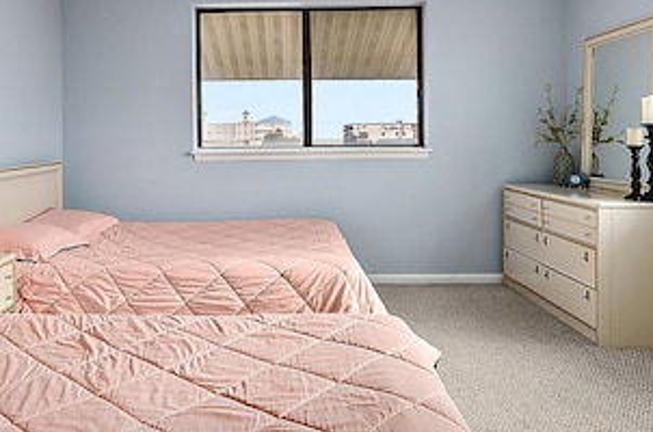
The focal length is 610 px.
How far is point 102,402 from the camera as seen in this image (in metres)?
1.45

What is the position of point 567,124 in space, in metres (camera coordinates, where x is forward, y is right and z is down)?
(4.93, 1.81, -0.74)

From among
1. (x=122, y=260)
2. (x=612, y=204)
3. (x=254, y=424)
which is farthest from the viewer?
(x=612, y=204)

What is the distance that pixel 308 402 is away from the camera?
149cm

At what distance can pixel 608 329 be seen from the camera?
3.76 meters

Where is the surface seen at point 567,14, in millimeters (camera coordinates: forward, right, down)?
(4876, 1842, -1595)

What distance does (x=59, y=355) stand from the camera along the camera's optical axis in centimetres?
172

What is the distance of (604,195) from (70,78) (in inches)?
154

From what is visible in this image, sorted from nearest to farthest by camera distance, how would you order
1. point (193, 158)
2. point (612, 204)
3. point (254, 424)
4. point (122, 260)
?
point (254, 424)
point (122, 260)
point (612, 204)
point (193, 158)

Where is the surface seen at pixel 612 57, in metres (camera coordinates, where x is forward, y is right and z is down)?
(4.34, 1.91, -1.11)

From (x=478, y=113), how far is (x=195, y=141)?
7.36ft

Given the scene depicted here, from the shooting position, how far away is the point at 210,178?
15.7 ft

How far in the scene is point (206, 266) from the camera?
288cm

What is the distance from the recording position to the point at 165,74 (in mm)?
4641

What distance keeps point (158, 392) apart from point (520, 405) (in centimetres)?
196

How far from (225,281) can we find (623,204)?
229 centimetres

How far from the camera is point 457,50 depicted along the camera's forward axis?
15.9ft

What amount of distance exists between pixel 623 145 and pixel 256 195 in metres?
2.58

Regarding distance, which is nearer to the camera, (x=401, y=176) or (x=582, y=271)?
(x=582, y=271)

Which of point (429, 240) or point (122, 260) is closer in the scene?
point (122, 260)

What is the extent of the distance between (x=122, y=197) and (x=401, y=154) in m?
2.24

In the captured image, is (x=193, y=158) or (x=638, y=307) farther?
(x=193, y=158)

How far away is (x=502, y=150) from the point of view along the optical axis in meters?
5.00
